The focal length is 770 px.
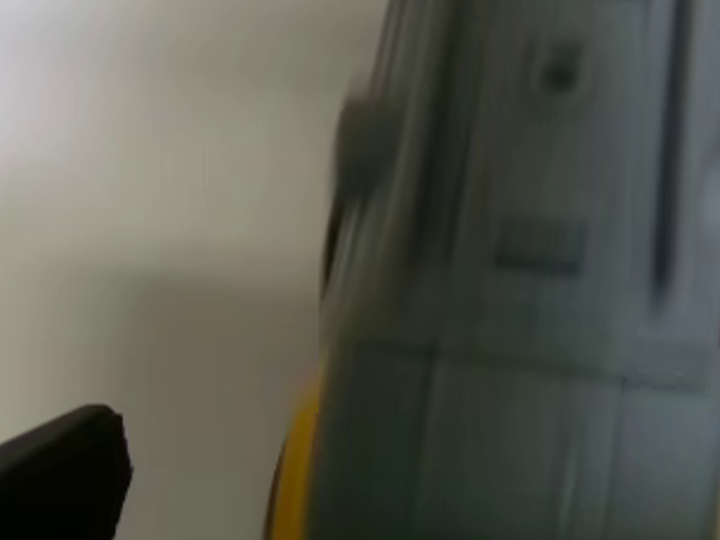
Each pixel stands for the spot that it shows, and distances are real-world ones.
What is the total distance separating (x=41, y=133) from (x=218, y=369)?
6.3 cm

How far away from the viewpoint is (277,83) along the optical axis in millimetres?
158

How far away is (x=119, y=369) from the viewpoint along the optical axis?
0.146 m

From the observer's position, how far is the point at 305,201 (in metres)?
0.150

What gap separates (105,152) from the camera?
0.159 meters

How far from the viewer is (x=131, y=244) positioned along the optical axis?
0.500 ft

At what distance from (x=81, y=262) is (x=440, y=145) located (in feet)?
0.298

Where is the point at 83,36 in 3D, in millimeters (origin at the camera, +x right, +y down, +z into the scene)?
(-58, -50, 167)

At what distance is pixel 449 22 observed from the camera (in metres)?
0.090

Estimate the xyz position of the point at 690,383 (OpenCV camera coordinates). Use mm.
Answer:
(35, 12, 78)

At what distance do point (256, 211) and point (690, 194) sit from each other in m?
0.091

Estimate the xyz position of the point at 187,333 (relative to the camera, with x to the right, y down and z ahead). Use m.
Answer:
(-0.031, 0.012, 0.146)

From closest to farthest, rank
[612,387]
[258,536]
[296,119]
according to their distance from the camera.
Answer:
[612,387], [258,536], [296,119]

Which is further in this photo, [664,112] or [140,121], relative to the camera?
[140,121]

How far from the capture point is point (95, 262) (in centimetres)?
15.2

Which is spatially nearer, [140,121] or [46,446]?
[46,446]

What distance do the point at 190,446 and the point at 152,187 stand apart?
51 mm

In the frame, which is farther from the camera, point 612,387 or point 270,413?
point 270,413

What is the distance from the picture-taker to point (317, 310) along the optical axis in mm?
143

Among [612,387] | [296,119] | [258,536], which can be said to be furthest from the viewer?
[296,119]

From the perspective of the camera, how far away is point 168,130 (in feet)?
0.519

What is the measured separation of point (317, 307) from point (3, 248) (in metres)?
0.063

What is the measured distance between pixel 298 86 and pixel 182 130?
25 mm
